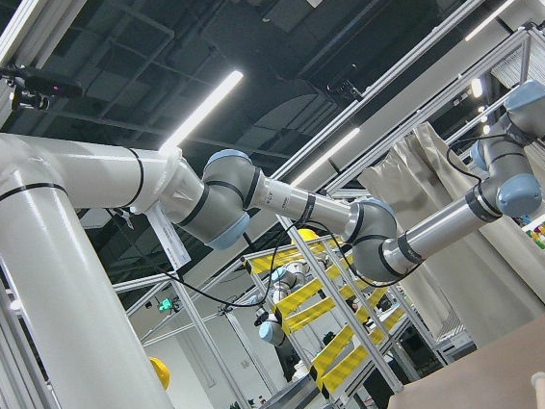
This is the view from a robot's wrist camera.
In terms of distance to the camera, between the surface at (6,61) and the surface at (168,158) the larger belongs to the surface at (168,158).
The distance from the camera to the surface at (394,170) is 215.9cm.
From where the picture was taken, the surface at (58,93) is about 59.8cm away.
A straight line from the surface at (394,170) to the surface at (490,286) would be 66.3cm long.
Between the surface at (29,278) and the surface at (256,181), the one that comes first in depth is the surface at (29,278).
